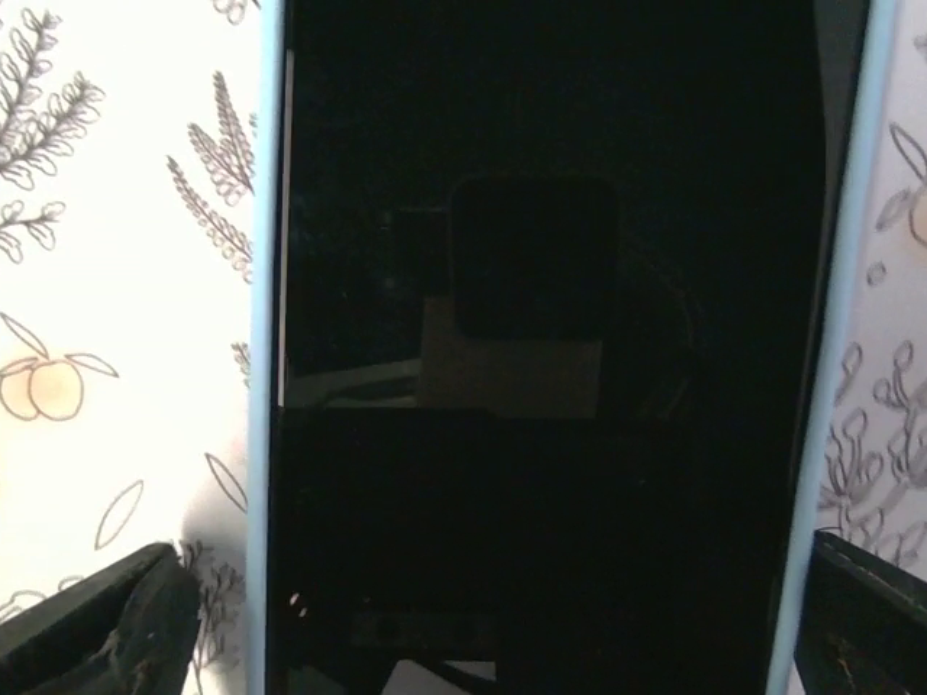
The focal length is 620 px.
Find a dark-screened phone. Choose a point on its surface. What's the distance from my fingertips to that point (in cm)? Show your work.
Where the fingertips would meet: at (491, 574), depth: about 9.5 cm
Dark-screened phone: at (555, 238), depth: about 8.5 cm
Forward = object depth - fingertip depth = 8.5 - 9.5 = -1.0 cm
Right of the fingertips: about 0.9 cm
Down from the fingertips: about -5.0 cm
Total distance = sqrt(forward^2 + right^2 + down^2) = sqrt((-1.0)^2 + 0.9^2 + (-5.0)^2) = 5.2 cm
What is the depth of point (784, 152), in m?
0.08
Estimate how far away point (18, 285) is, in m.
0.09
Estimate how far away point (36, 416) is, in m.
0.10
